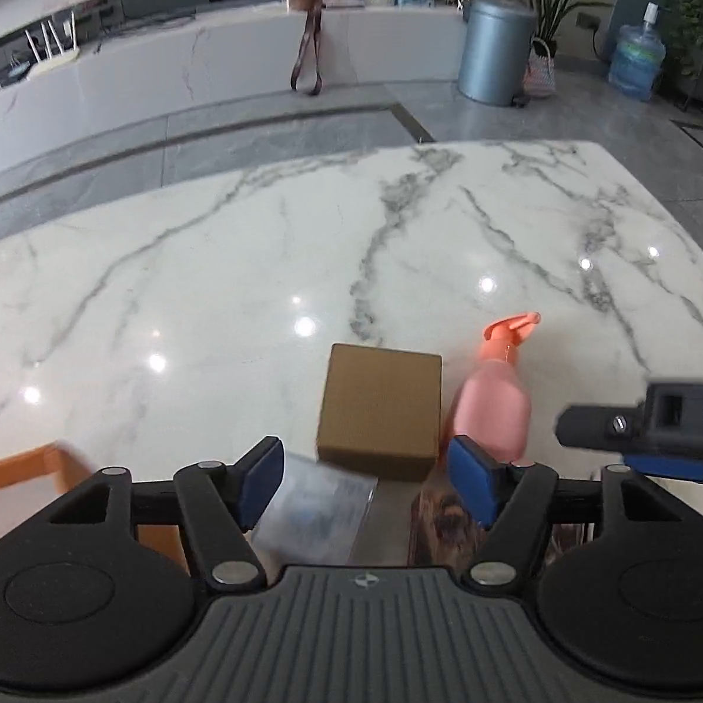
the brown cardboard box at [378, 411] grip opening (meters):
0.063
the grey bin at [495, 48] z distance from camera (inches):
50.8
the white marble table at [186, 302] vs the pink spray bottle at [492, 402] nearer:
pink spray bottle
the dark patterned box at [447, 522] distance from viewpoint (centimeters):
21.4
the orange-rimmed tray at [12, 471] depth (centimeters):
12.9
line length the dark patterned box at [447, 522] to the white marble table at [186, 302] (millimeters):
251
